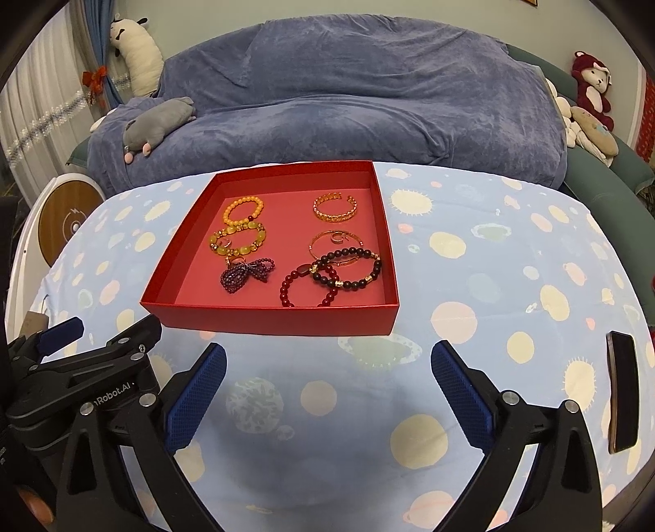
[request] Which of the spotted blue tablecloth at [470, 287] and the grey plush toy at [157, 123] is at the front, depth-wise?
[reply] the spotted blue tablecloth
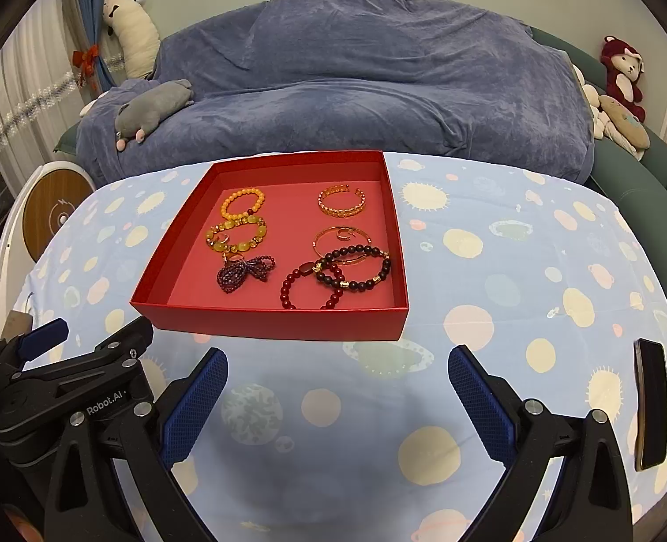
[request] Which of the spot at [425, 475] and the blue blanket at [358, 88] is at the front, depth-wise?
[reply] the spot at [425, 475]
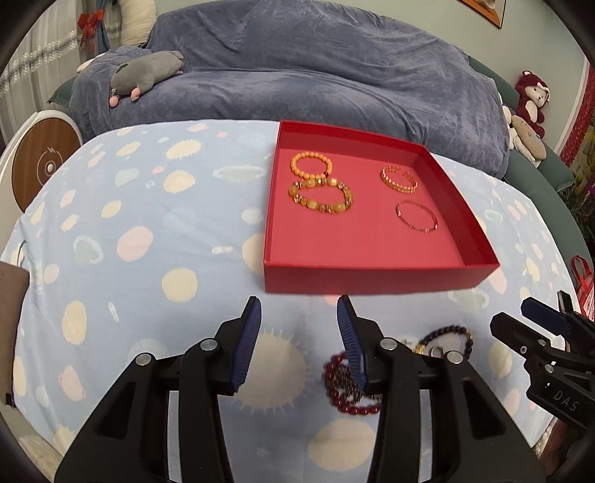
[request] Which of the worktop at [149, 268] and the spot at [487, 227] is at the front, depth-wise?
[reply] the worktop at [149, 268]
